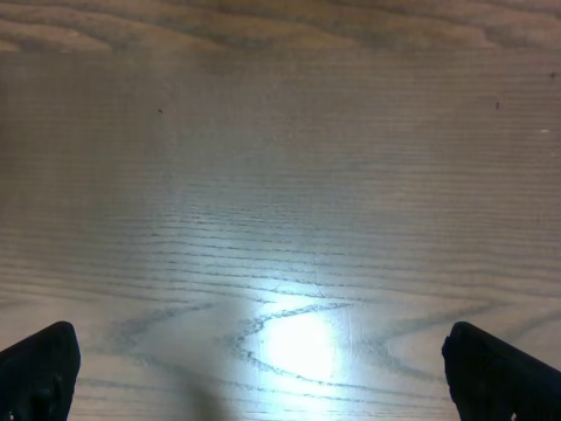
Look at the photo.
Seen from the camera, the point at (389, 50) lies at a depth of twenty-five centimetres.
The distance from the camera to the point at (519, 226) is twenty-eight centimetres.
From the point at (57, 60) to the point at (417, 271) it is twenty-nine centimetres.
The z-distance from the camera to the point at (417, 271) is twenty-nine centimetres.
